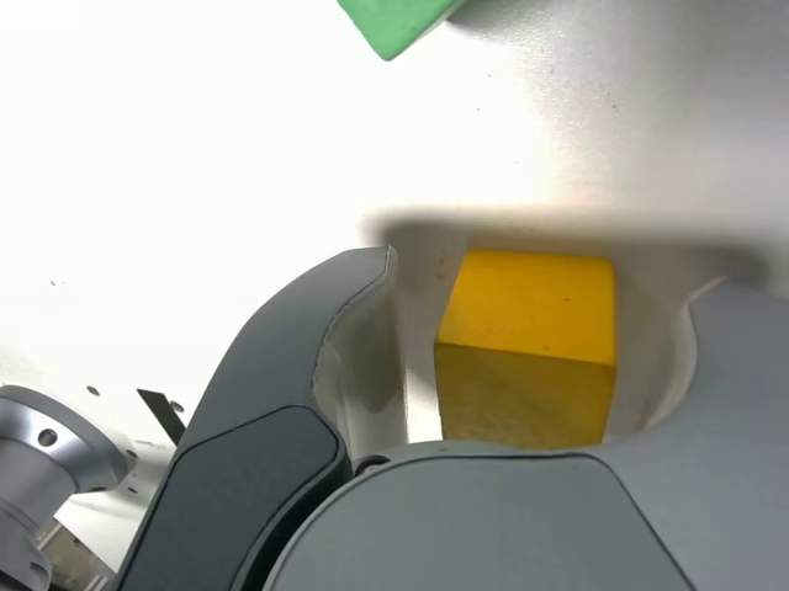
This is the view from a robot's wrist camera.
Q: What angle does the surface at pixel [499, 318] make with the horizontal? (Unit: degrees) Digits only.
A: 88
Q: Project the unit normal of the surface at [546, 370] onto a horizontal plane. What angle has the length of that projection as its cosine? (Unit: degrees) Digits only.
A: 83
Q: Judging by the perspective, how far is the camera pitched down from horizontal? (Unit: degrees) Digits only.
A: 47
